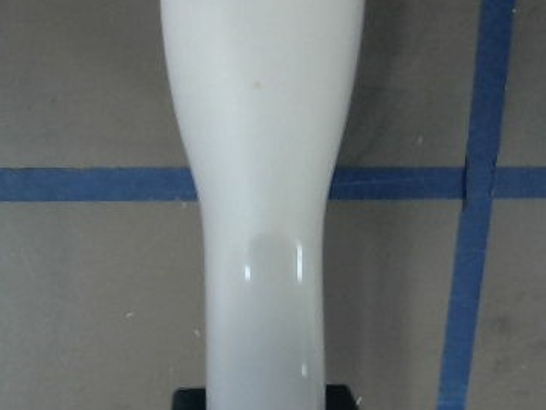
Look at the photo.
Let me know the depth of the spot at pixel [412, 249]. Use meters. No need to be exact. 0.22 m.
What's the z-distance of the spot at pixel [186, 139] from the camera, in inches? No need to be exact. Close to 5 in.
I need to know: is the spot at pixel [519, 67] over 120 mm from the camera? yep
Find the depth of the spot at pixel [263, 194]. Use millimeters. Estimated at 125 mm.
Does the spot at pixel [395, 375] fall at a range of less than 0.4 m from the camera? yep
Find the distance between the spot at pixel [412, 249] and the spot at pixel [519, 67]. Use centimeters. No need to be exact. Approximately 6 cm.
